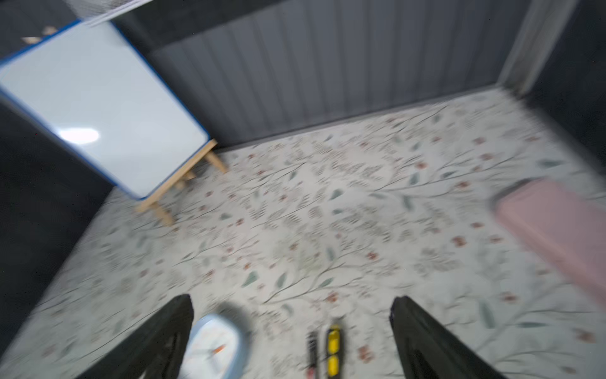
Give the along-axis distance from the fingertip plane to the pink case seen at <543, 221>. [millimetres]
about 178 millimetres
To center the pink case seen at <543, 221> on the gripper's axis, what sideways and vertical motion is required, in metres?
0.340 metres to the right; 0.083 metres down
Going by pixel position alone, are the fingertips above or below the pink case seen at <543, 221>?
below
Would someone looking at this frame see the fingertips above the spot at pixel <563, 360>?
yes
